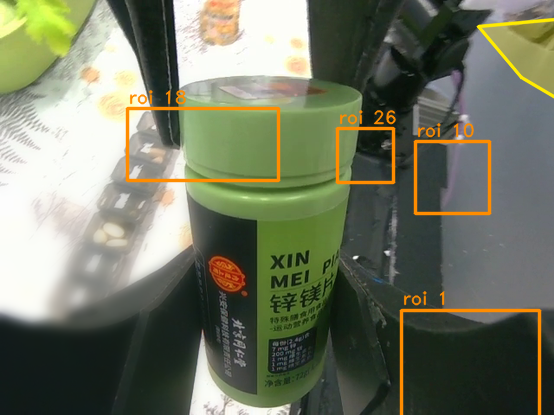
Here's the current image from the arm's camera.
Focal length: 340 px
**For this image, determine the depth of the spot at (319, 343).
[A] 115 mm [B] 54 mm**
A

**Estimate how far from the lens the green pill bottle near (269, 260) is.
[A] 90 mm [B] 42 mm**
A

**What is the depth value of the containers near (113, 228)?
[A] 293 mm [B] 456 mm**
A

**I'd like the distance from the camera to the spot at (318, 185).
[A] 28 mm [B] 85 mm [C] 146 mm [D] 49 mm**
B

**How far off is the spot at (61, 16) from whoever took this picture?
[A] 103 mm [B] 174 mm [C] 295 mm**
C

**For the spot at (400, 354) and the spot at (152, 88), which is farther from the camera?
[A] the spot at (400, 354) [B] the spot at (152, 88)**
B

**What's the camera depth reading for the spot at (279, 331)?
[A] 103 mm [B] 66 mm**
A

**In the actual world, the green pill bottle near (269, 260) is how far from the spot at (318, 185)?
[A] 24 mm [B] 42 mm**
A

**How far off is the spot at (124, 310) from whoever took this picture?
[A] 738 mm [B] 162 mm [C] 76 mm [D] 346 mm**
C

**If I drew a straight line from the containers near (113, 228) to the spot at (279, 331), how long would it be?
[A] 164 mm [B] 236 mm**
B

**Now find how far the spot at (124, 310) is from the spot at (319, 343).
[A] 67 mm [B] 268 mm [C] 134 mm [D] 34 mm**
A

